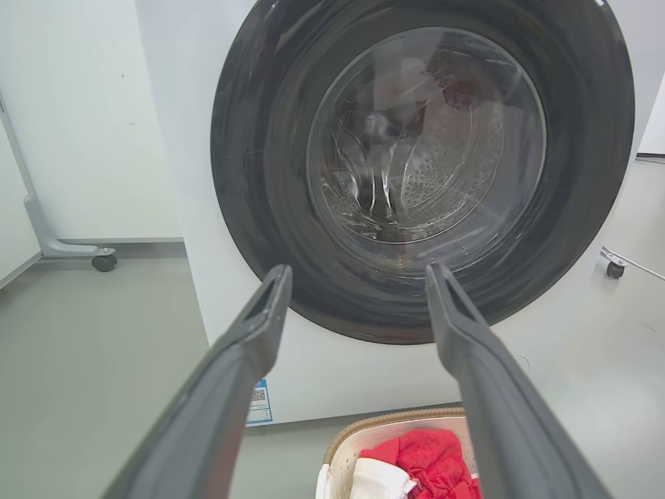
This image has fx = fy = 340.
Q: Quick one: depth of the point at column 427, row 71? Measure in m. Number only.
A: 0.372
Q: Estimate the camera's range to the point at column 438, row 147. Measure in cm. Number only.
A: 44.0
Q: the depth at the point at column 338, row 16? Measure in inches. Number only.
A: 12.4
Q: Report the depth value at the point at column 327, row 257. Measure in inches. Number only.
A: 17.7
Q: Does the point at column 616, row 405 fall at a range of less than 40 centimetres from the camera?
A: No
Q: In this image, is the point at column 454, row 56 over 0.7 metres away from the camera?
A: No
